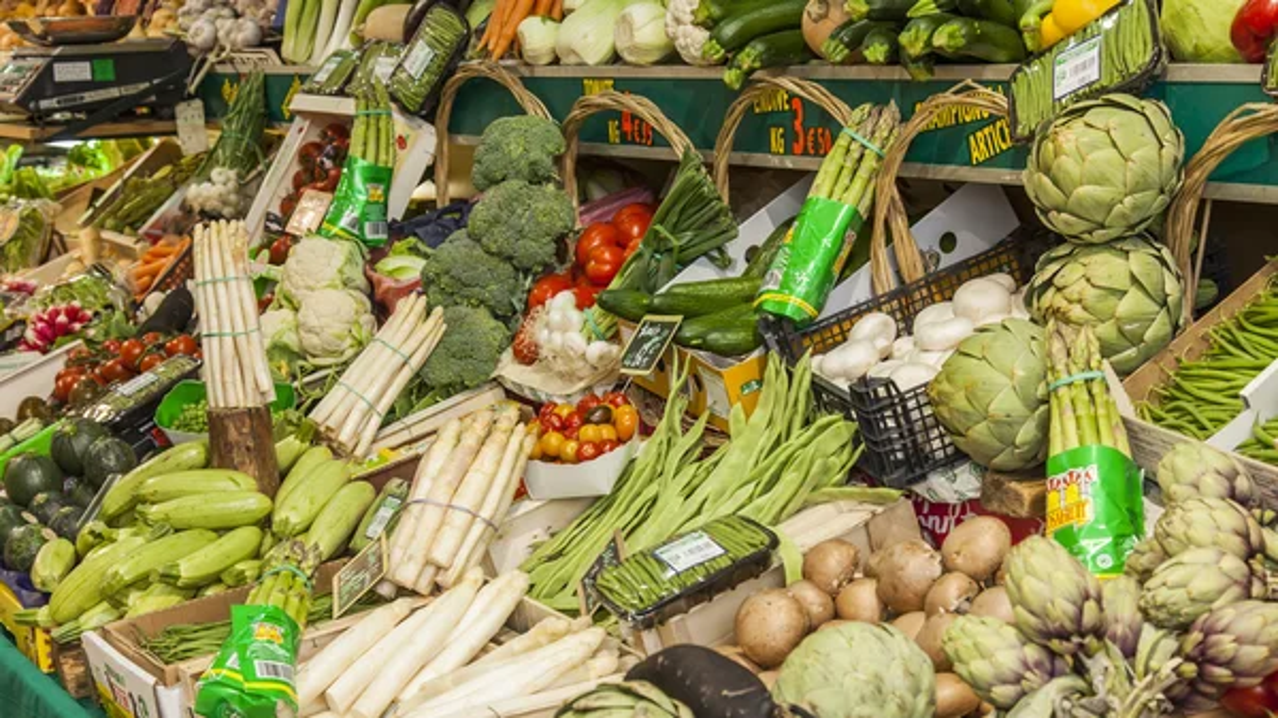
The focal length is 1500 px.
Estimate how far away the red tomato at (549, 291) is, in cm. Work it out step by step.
Edges: (527, 304), (572, 280)
Physical size ~ 16.0 cm
Size in the image = sqrt((572 - 527)**2 + (304 - 280)**2) = 51 px
Distance = focal length * physical size / size in the image = 1500 * 16.0 / 51 = 470.6 cm
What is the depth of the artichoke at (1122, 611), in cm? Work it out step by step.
Edges: (1118, 575), (1127, 658)
Physical size ~ 11.9 cm
Size in the image = sqrt((1127 - 1118)**2 + (658 - 575)**2) = 83 px
Distance = focal length * physical size / size in the image = 1500 * 11.9 / 83 = 215.1 cm
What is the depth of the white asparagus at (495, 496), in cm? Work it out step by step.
Edges: (530, 433), (452, 583)
Physical size ~ 39.9 cm
Size in the image = sqrt((530 - 452)**2 + (583 - 433)**2) = 169 px
Distance = focal length * physical size / size in the image = 1500 * 39.9 / 169 = 354.1 cm
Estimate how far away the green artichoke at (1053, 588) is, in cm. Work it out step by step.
Edges: (1053, 540), (1053, 652)
Physical size ~ 16.0 cm
Size in the image = 652 - 540 = 112 px
Distance = focal length * physical size / size in the image = 1500 * 16.0 / 112 = 214.3 cm
